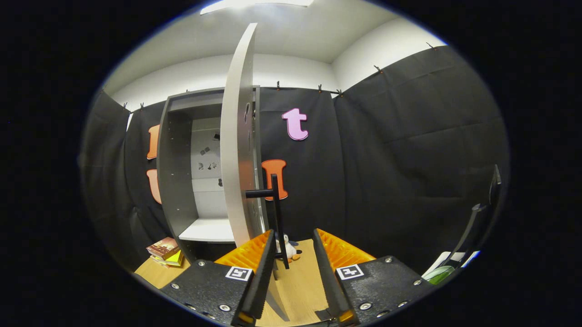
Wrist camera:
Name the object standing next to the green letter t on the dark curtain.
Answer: The letter t is pink, not green
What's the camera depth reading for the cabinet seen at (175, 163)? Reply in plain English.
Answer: Maybe 45.9 centimeters.
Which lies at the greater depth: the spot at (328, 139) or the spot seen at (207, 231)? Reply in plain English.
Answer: The spot at (328, 139).
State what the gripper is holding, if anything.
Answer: Nothing; its jaws are open
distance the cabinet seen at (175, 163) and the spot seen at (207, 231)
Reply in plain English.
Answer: About 33.6 centimeters apart.
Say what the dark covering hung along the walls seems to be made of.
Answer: Fabric
